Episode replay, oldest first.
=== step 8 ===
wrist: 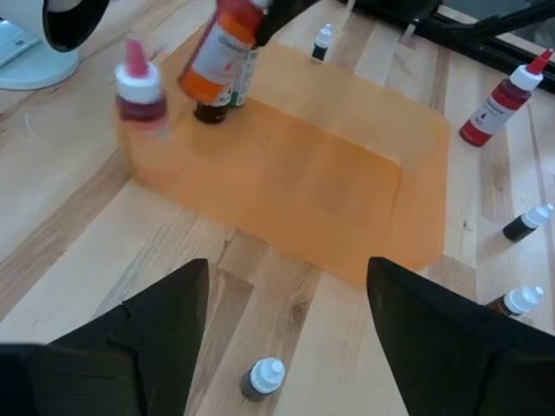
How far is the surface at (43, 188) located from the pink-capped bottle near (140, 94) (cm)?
11.3 centimetres.
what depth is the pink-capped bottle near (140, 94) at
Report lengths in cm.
24.5 centimetres.
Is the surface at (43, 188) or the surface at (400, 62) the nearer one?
The surface at (43, 188).
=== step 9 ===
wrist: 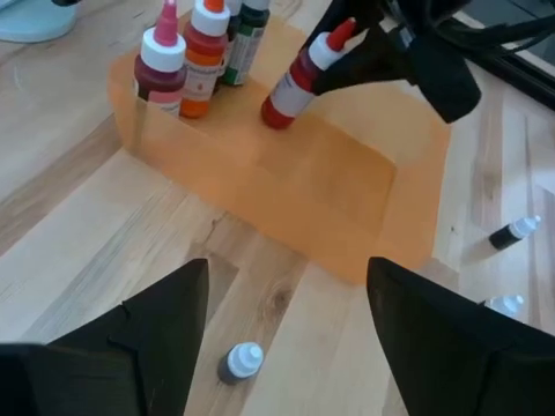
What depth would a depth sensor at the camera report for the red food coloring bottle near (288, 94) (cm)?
33.4 centimetres.
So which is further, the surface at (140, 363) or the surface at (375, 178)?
The surface at (375, 178).
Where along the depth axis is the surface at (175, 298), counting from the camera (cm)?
7.7 centimetres.
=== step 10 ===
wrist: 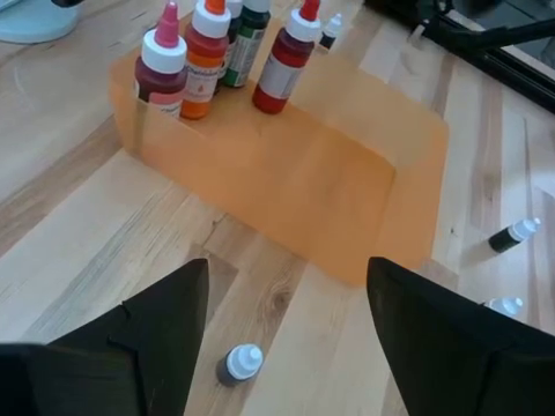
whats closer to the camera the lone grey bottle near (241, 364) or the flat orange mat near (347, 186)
The lone grey bottle.
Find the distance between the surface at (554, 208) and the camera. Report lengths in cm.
48.3 centimetres.
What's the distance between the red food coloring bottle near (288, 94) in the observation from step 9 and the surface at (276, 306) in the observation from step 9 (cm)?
18.3 centimetres.
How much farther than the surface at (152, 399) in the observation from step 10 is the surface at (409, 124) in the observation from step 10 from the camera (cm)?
31.2 centimetres.
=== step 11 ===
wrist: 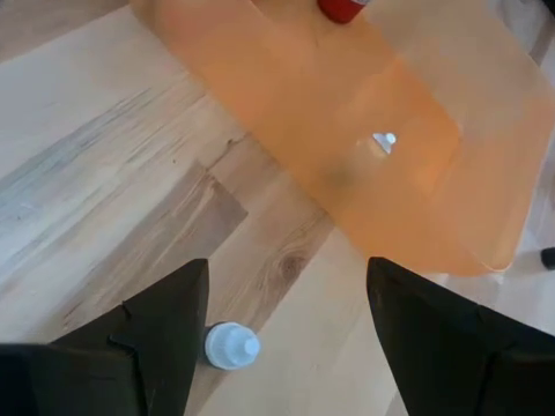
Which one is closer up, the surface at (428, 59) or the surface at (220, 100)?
The surface at (220, 100).
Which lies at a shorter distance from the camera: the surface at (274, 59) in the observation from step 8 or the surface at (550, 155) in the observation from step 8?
The surface at (274, 59) in the observation from step 8.
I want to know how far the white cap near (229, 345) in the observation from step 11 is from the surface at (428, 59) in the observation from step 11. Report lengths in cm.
27.8 centimetres.
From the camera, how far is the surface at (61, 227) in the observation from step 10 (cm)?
24.0 centimetres.
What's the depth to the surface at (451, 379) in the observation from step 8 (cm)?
6.8 centimetres.
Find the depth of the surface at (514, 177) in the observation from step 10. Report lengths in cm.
49.0 centimetres.
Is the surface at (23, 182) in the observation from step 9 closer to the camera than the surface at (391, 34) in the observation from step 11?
Yes.
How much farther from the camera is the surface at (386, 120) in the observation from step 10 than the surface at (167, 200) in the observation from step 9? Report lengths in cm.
10.2 centimetres.
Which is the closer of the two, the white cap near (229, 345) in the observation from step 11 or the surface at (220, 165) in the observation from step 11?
The white cap near (229, 345) in the observation from step 11.
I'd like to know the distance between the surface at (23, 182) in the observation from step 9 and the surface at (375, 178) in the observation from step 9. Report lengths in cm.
30.6 centimetres.
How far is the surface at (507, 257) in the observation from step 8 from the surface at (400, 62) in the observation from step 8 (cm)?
32.8 centimetres.
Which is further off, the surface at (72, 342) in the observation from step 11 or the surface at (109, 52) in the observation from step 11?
The surface at (109, 52) in the observation from step 11.
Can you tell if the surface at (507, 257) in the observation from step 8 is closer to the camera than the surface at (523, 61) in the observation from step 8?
Yes.
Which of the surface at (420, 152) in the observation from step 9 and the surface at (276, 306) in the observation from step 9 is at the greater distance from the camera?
The surface at (420, 152) in the observation from step 9.
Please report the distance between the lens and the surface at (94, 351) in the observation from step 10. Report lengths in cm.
5.6 centimetres.
